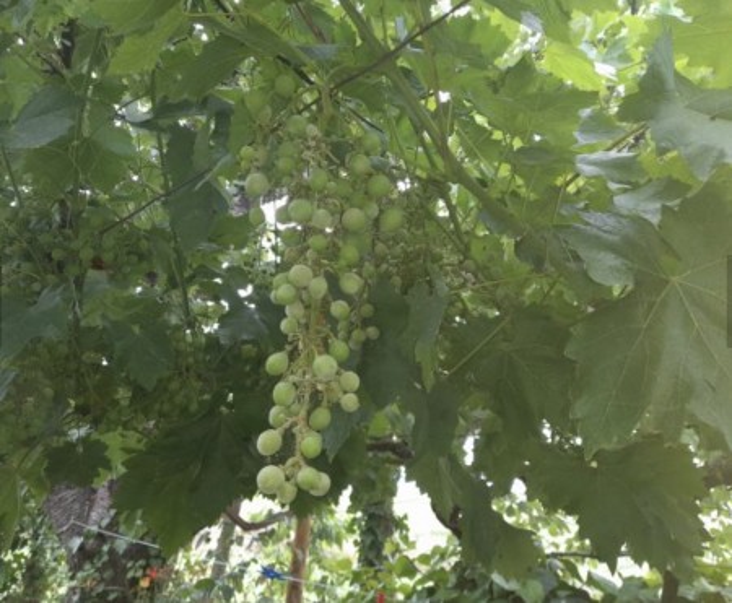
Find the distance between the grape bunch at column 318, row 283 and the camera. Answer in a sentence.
Measured from the camera, the grape bunch at column 318, row 283 is 60.2 centimetres away.
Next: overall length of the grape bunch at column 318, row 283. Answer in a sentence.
Tip to tip, the grape bunch at column 318, row 283 measures about 19.6 centimetres.
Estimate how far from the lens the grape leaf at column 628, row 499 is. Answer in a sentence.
The grape leaf at column 628, row 499 has a depth from the camera of 90.5 centimetres.
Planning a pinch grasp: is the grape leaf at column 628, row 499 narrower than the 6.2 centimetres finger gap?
no
